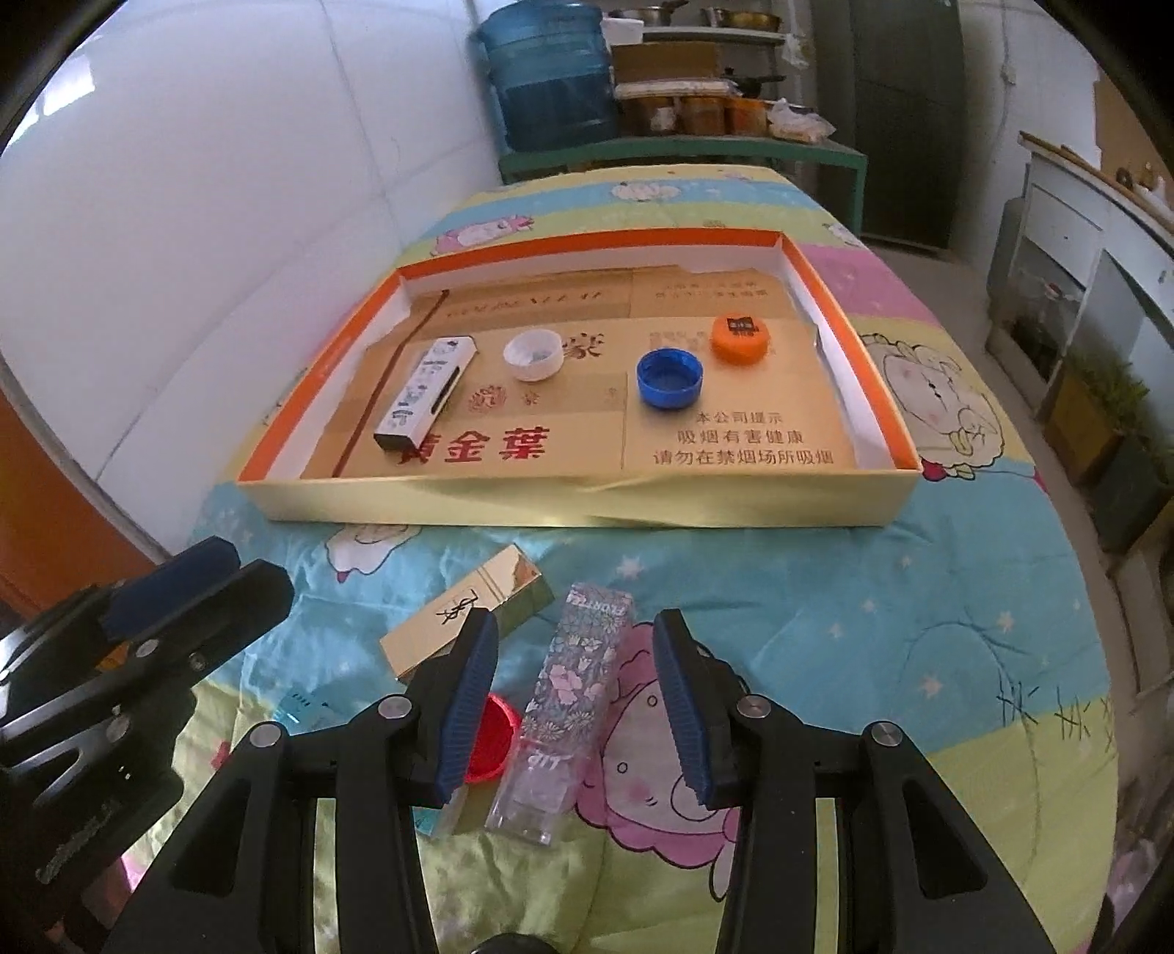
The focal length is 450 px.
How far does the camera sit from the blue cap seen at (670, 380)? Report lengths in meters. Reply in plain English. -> Close to 0.203 m.
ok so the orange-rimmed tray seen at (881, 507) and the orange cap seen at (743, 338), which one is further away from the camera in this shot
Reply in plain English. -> The orange cap is further.
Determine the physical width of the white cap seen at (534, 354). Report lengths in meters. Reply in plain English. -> Roughly 0.029 m.
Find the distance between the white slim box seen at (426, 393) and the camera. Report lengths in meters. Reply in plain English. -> About 0.219 m from the camera.
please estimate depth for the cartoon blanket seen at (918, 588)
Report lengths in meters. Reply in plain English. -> Estimated at 0.132 m.
